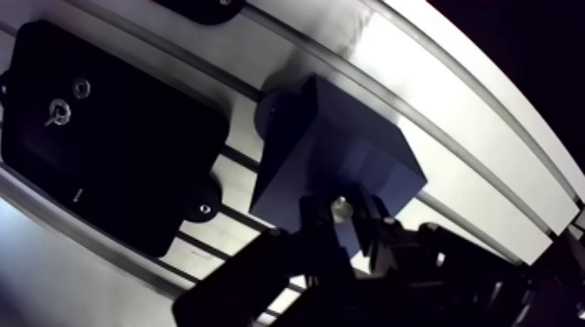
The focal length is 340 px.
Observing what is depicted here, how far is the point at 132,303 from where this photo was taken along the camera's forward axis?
1.106 feet

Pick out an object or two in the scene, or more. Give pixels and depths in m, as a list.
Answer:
- bolt [341, 206]: 0.171 m
- blue block [348, 148]: 0.169 m

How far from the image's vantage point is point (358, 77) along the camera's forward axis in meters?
0.227

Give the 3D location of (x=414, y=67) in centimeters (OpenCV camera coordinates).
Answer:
(9.6, -7.1, 21.6)

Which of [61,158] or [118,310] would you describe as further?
[118,310]

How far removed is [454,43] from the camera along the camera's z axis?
20.5cm

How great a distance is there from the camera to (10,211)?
28.5cm

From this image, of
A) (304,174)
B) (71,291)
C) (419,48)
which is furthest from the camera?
(71,291)

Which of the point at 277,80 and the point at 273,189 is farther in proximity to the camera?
the point at 277,80

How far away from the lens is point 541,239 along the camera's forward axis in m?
0.286

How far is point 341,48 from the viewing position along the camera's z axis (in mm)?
213

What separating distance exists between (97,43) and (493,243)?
0.413m

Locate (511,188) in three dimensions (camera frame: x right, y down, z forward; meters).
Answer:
(0.217, 0.020, 0.257)

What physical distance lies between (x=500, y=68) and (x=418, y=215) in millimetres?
144

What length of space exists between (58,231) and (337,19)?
13.10 inches

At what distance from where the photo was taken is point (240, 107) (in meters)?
0.238

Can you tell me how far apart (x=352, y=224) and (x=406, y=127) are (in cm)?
10.3

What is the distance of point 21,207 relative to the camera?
0.283 metres
